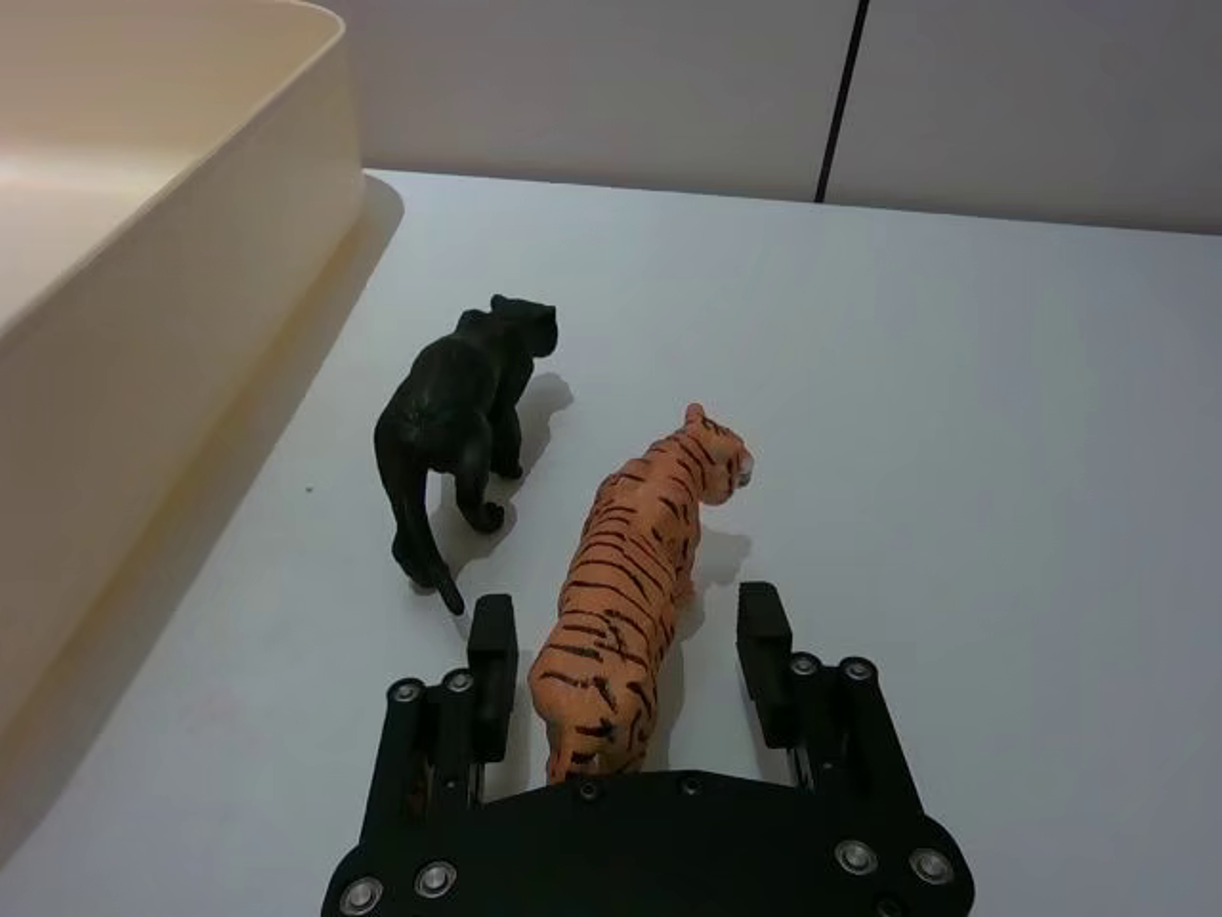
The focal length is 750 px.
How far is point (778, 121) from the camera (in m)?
0.354
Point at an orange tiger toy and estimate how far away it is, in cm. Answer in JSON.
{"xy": [592, 677], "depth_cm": 14.7}
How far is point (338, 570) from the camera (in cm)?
20.5
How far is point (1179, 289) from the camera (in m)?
0.331
